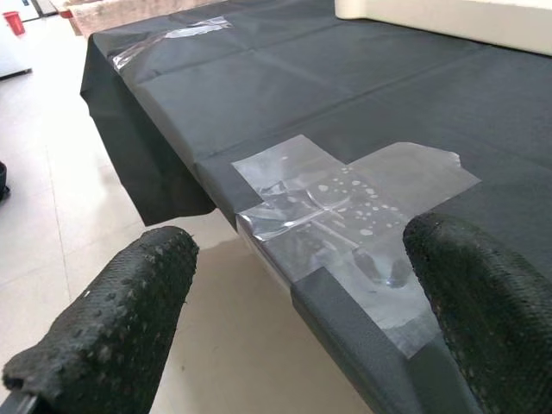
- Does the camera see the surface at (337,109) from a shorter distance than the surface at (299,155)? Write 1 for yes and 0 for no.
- 0
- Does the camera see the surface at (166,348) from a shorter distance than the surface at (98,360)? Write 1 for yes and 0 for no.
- 0
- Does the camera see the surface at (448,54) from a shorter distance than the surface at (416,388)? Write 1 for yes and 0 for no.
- 0
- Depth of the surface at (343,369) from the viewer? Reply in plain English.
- Close to 13.0 cm.
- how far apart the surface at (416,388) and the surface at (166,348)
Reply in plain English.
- Best guess: 8.3 cm.
